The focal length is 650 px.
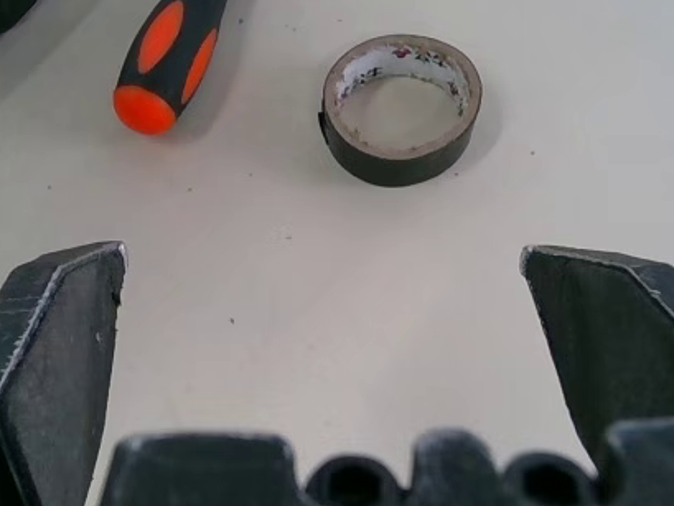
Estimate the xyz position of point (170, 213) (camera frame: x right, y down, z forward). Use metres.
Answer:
(-0.057, -0.014, 0.222)

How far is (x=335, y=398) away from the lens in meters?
0.197

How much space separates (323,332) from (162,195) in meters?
0.075

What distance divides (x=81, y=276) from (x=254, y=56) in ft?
0.612

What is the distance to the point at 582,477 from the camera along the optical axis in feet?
0.173

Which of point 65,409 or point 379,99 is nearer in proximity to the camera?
point 65,409

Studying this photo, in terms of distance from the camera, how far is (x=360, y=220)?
222 millimetres

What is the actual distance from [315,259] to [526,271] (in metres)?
0.115

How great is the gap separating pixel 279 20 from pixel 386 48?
0.052m

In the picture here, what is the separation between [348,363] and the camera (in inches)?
7.92

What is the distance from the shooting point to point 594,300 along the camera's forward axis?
0.087 metres

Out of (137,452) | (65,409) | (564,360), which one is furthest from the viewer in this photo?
(564,360)

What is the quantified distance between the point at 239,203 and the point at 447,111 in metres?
0.080

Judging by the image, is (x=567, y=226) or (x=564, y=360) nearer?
(x=564, y=360)

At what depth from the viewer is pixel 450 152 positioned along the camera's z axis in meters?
0.220

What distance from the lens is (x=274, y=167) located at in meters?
0.230

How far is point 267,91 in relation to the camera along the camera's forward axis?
24.3cm

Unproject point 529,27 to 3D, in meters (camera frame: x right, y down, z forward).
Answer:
(0.073, -0.086, 0.254)

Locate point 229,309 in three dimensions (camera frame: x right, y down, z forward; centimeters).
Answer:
(-3.4, 1.8, 20.9)

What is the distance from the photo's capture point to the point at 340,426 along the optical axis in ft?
0.634

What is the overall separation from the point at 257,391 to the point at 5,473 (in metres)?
0.141

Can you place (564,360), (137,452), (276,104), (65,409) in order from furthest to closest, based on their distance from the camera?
(276,104)
(564,360)
(65,409)
(137,452)
